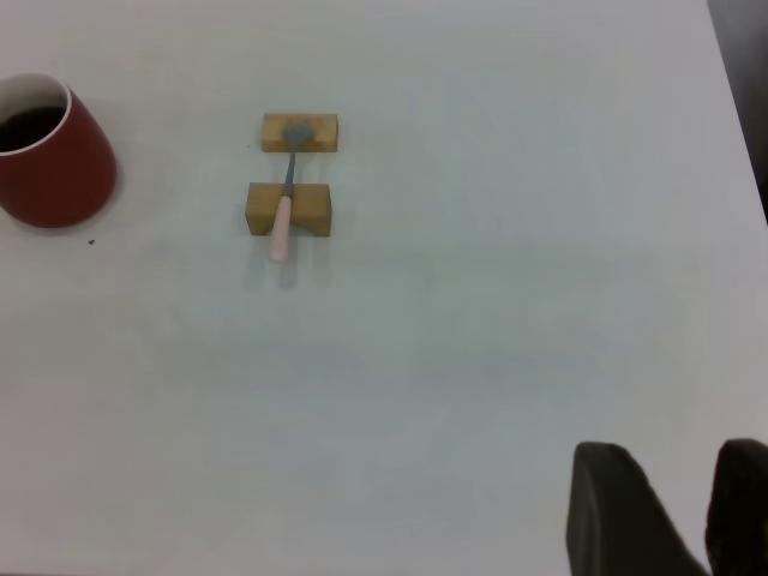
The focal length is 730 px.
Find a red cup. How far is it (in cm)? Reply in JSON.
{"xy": [57, 180], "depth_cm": 52.8}
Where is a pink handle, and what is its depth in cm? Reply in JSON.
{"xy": [279, 251], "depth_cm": 50.3}
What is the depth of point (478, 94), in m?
0.636
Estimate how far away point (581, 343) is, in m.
0.519
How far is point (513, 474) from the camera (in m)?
0.472
